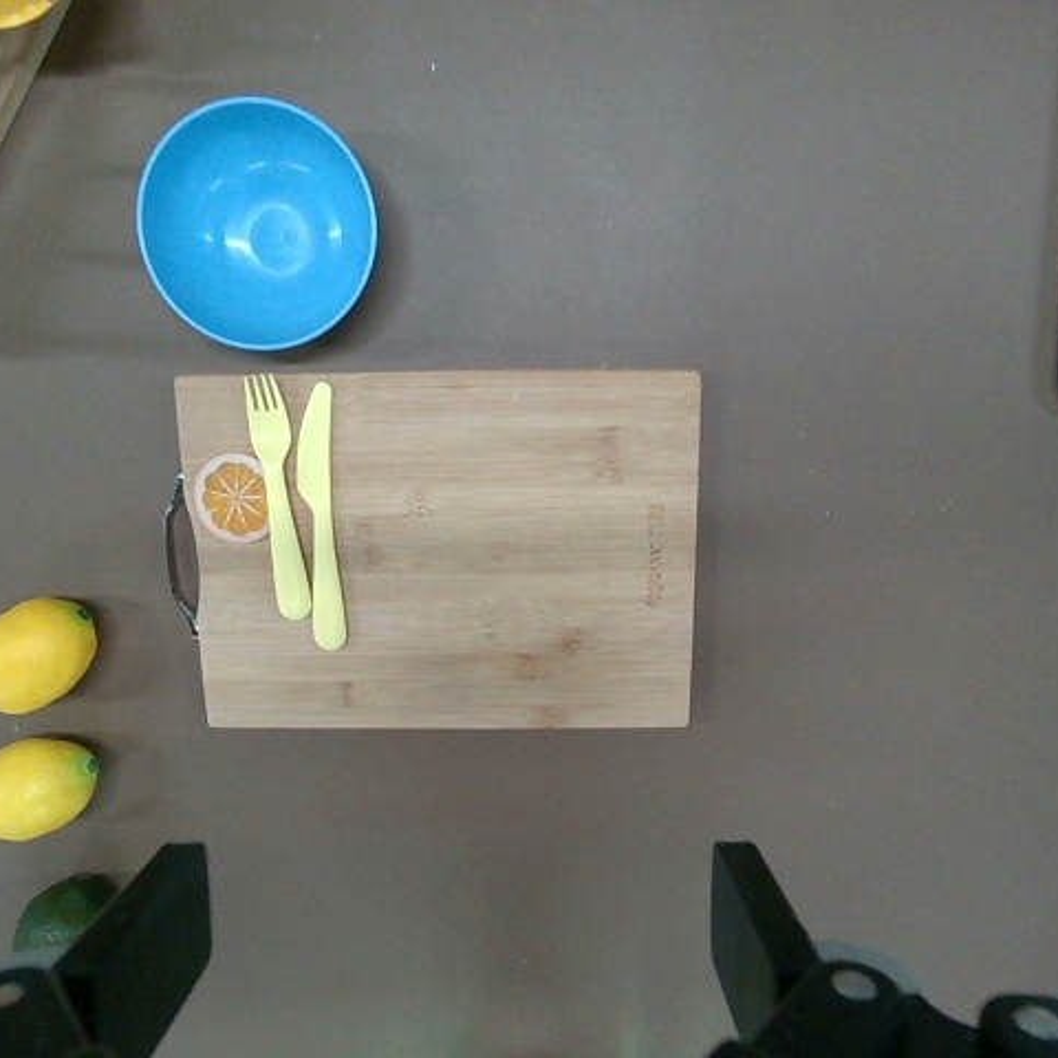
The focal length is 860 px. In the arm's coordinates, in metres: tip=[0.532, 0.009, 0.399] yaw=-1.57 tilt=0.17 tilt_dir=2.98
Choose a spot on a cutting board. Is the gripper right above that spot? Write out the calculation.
Cutting board: at (516, 505)
Going straight down, the gripper lands at: (515, 483)
Offset right in the picture ≈ 0.001 m
Offset up in the picture ≈ -0.015 m
Picture right, in the arm's axes = (cos(yaw), sin(yaw)) = (cos(-1.57), sin(-1.57)) = (0.001, -1.000)
Picture up, in the arm's axes = (-sin(yaw), cos(yaw)) = (1.000, 0.001)
Move = offset right · picture right + offset up · picture up = 0.001 · (0.001, -1.000) + (-0.015) · (1.000, 0.001) = (-0.015, -0.001) m
New position = tip + move = (0.532, 0.009) + (-0.015, -0.001) = (0.517, 0.008) m
Length of the move = √((-0.015)² + (-0.001)²) = 0.015 m
Lined up (within 0.02 m)? 0.015 < 0.02, so yes
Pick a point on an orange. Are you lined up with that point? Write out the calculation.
Orange: at (232, 508)
Going straight down, the gripper lands at: (515, 483)
Offset right in the picture ≈ -0.181 m
Offset up in the picture ≈ -0.013 m
Picture right, in the arm's axes = (cos(yaw), sin(yaw)) = (cos(-1.57), sin(-1.57)) = (0.001, -1.000)
Picture up, in the arm's axes = (-sin(yaw), cos(yaw)) = (1.000, 0.001)
Move = offset right · picture right + offset up · picture up = -0.181 · (0.001, -1.000) + (-0.013) · (1.000, 0.001) = (-0.013, 0.181) m
New position = tip + move = (0.532, 0.009) + (-0.013, 0.181) = (0.519, 0.190) m
Length of the move = √((-0.013)² + 0.181²) = 0.181 m
Lined up (within 0.02 m)? 0.181 ≥ 0.02, so no
